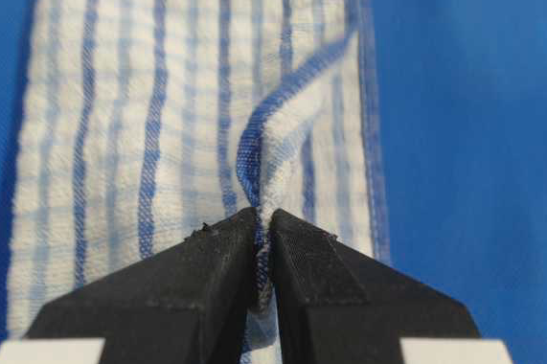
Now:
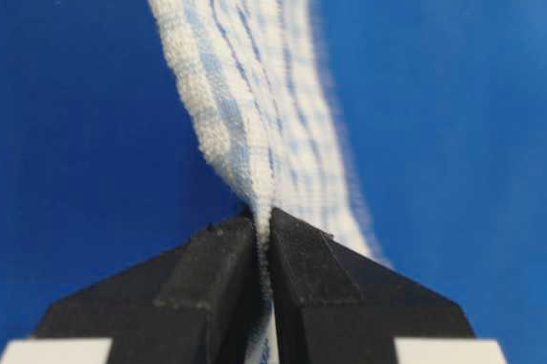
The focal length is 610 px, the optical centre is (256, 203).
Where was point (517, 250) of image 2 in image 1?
[467, 279]
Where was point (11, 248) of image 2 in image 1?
out of view
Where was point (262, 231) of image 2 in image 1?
moved
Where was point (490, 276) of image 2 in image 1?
hidden
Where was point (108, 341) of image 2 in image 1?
on the gripper
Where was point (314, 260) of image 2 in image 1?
on the gripper
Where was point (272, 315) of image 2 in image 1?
moved
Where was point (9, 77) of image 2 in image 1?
out of view
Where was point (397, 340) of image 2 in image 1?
on the gripper
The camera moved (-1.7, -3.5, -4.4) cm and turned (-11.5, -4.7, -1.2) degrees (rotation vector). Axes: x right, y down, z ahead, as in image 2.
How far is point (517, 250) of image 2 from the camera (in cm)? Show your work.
Same point in image 1: (467, 279)
Lens distortion: small
Without the rotation = (467, 279) rotated by (11.5, 4.7, 1.2) degrees = (523, 162)
Shift in y = 162 - 250 = -88 px
Pixels from centre = 162 - 203 = -41 px
Depth = (focal length · move down - pixels from centre · move ahead) / shift = (610 · (-3.5) - (-41) · (-4.4)) / (-88) = (-2135 - 180.4) / (-88) = -2315.4 / (-88) = 26.3 cm
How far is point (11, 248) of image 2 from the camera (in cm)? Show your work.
Same point in image 1: out of view, so can't triangulate
Estimated depth ≈ 24.8 cm
